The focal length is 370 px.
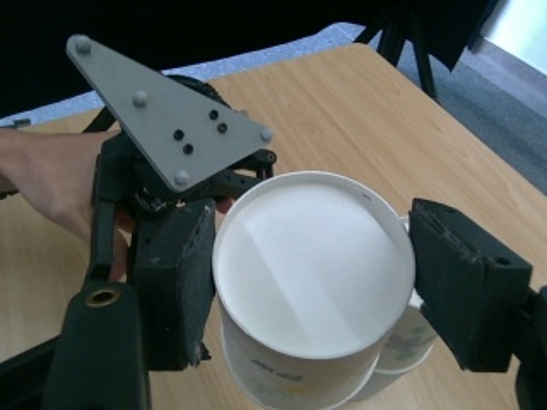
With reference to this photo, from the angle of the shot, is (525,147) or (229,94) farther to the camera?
(525,147)

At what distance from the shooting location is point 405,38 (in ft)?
5.088

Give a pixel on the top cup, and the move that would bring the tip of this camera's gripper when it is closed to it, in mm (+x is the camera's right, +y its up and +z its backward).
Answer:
(311, 282), offset (-1, -12, 23)

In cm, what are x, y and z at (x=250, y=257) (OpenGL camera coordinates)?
(-0.6, -1.3, -9.3)

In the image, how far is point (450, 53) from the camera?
1.430 metres

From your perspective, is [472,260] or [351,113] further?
[351,113]

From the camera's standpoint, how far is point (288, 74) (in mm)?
572

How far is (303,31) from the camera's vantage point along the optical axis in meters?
1.422

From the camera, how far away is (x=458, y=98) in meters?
1.544

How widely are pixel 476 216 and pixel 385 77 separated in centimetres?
26.9

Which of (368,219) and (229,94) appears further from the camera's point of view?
(229,94)

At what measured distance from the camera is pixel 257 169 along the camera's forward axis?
25.8 centimetres

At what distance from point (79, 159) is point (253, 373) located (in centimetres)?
18.7

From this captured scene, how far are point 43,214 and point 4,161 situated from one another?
0.149 feet

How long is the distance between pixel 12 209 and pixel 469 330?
462mm

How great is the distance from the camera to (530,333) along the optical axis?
67mm

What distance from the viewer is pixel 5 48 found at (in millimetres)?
958

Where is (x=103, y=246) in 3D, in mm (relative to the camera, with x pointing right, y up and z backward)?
(-87, -21, -190)
